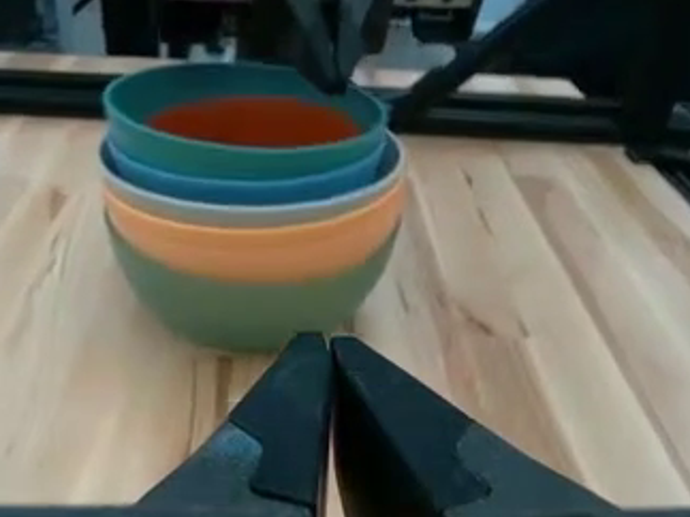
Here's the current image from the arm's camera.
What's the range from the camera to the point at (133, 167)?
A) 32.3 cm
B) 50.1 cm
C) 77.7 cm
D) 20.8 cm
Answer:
A) 32.3 cm
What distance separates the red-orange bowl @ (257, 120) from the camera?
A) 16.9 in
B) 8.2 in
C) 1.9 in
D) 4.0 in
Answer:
A) 16.9 in
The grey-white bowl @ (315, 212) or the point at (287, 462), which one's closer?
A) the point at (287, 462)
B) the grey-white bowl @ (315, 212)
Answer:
A) the point at (287, 462)
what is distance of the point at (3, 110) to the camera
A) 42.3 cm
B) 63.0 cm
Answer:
B) 63.0 cm
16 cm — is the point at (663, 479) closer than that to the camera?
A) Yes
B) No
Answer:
B) No
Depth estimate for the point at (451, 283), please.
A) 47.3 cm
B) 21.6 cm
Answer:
A) 47.3 cm
